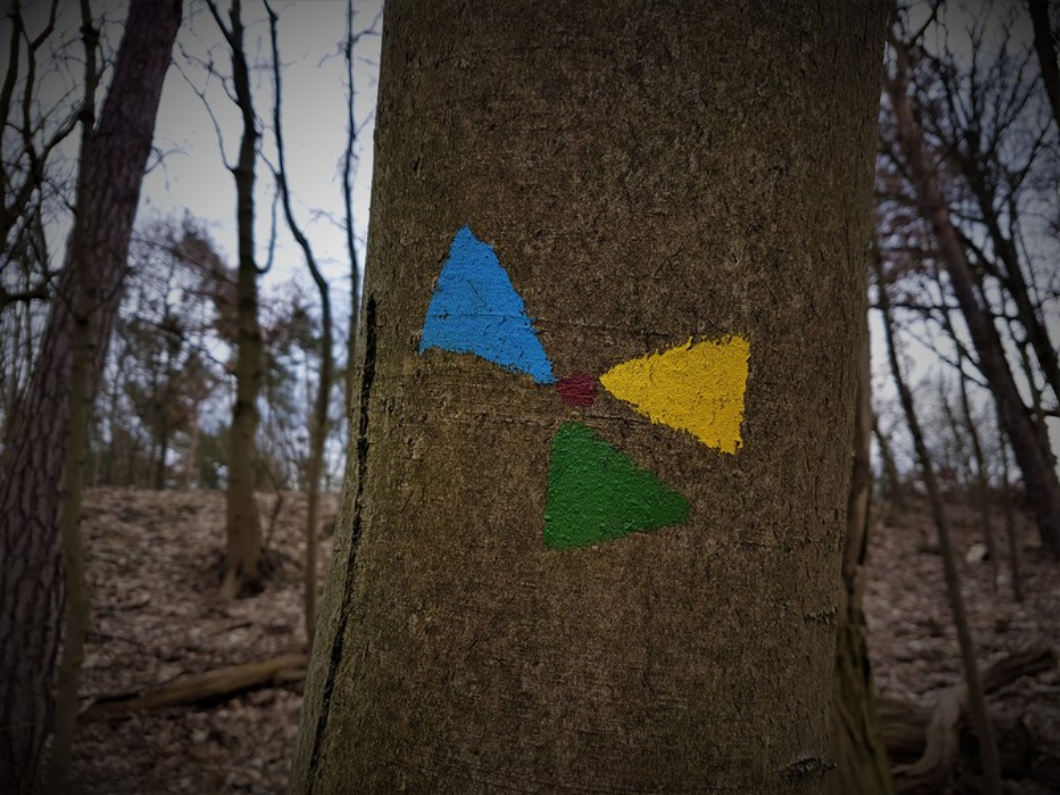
What size is the yellow triangle at [689, 388] along its longest edge? Roughly is fine. approximately 11 cm
Test: the blue triangle at [482, 312] width greater than 6.4 cm? yes
Across, is the painted trail marker at [577, 449] bigger than 10 cm? yes
